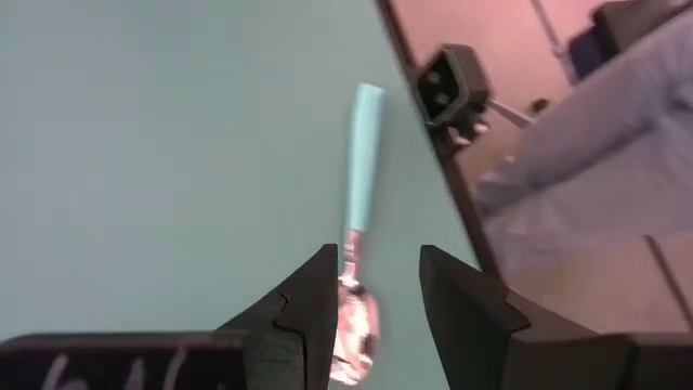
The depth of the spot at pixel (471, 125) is 0.250m.
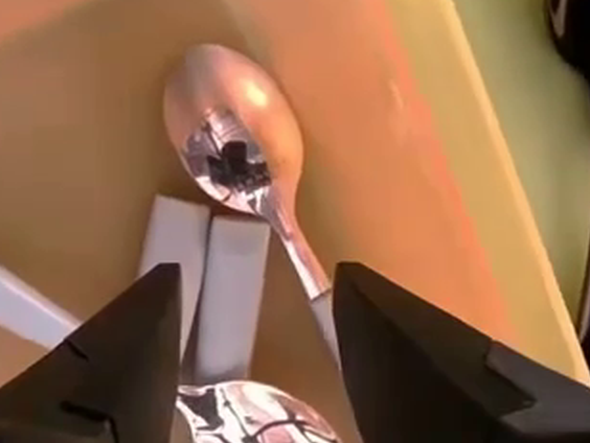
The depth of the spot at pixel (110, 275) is 0.156m.
